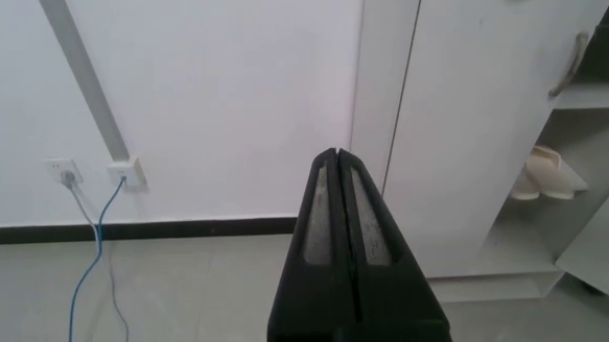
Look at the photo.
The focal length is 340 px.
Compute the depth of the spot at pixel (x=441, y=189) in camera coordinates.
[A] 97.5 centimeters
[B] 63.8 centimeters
B
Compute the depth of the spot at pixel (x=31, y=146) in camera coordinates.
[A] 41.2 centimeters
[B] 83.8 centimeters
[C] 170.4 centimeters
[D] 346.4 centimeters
B
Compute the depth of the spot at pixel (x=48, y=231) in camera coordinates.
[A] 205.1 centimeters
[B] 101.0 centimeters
B
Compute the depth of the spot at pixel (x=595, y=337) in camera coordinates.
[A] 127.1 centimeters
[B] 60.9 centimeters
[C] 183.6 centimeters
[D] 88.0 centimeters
D
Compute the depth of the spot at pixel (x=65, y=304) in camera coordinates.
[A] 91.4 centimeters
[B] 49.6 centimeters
A
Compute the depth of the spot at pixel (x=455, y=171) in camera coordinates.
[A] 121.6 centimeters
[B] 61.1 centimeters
B
